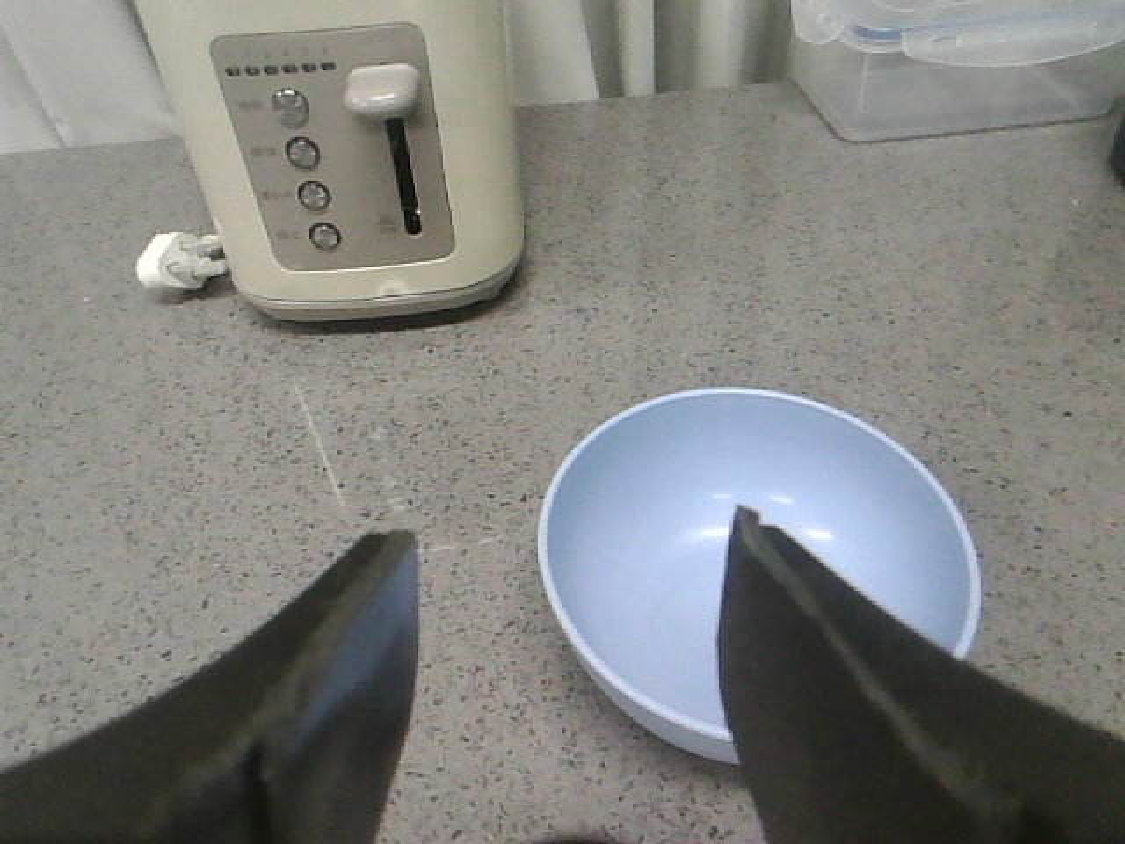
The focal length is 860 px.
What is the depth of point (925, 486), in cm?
28.3
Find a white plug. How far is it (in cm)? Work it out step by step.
Location: (178, 262)
Endpoints: (181, 232), (181, 289)
Apparent size = 289 - 232 = 57 px
Real size ~ 3.0 cm
Distance = focal length * real size / apparent size = 860 * 3.0 / 57 = 45.3 cm
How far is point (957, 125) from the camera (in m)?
0.563
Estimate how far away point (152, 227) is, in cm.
53.0
